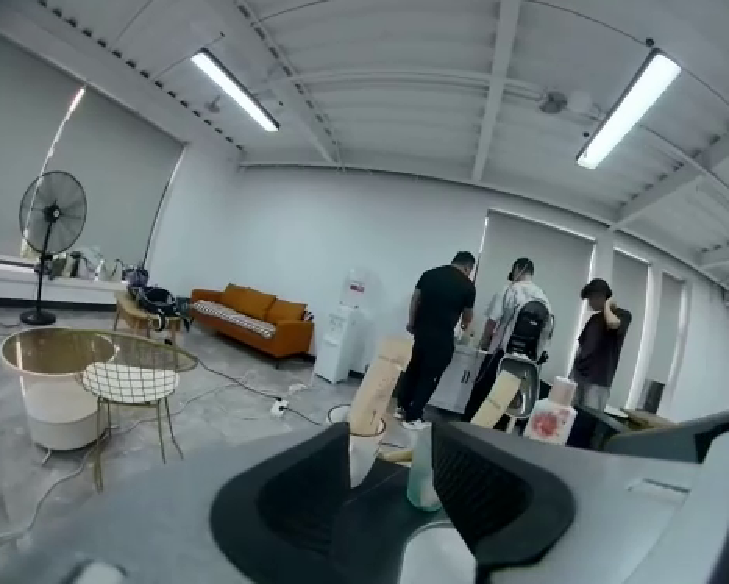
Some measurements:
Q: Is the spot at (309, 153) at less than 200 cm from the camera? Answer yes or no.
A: No.
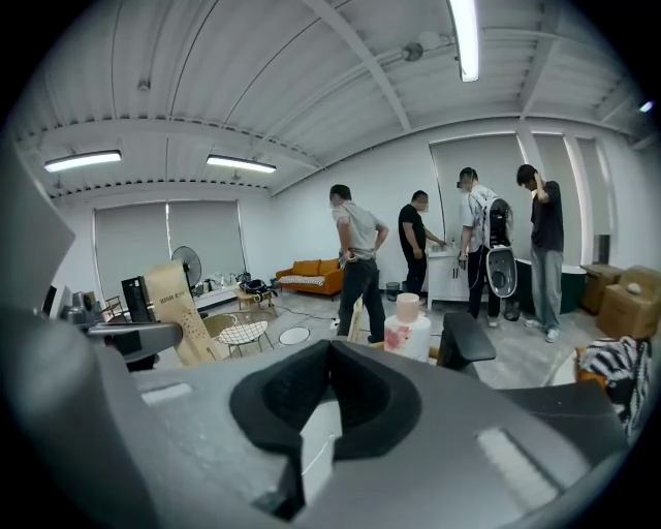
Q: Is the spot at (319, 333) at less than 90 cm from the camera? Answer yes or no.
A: No.
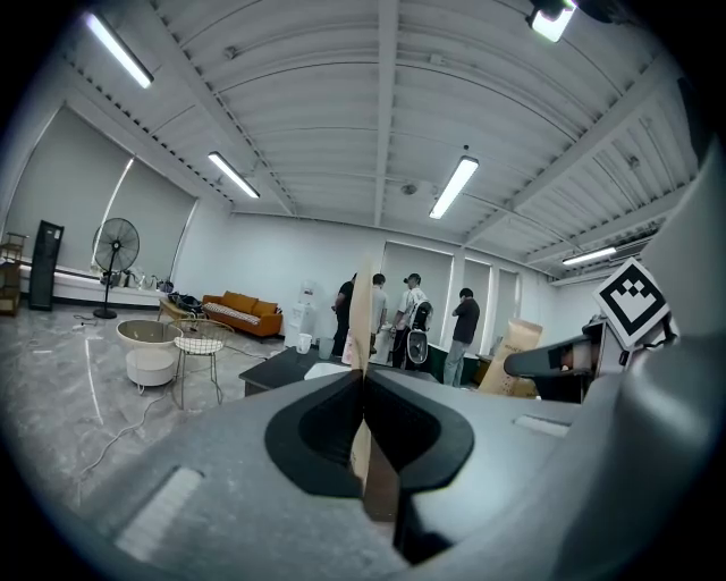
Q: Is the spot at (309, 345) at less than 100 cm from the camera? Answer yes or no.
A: Yes.
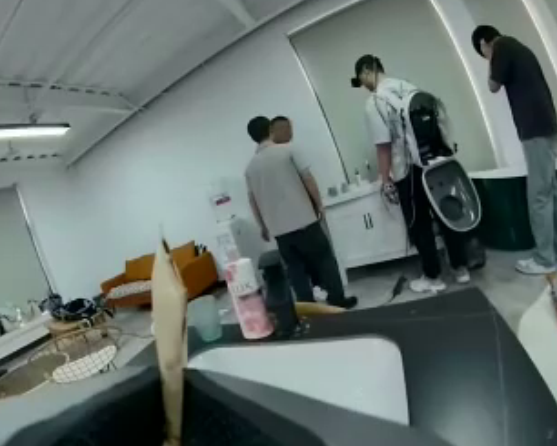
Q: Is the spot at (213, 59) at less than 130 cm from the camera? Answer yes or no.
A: No.
